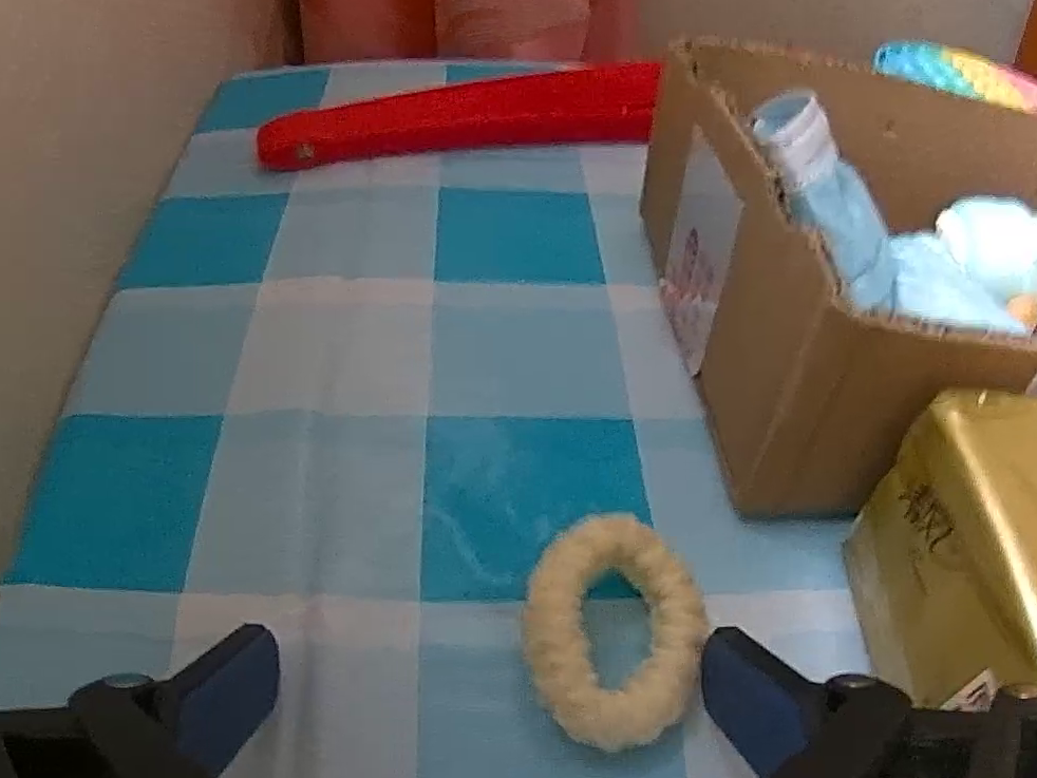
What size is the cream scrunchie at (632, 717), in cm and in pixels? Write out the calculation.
Real span ~ 4.4 cm
Edges: (546, 550), (680, 718)
Span in the image = sqrt((680 - 546)**2 + (718 - 550)**2) = 215 px
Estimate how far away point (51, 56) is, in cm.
18.4
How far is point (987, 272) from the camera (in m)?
0.210
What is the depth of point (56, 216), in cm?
20.2
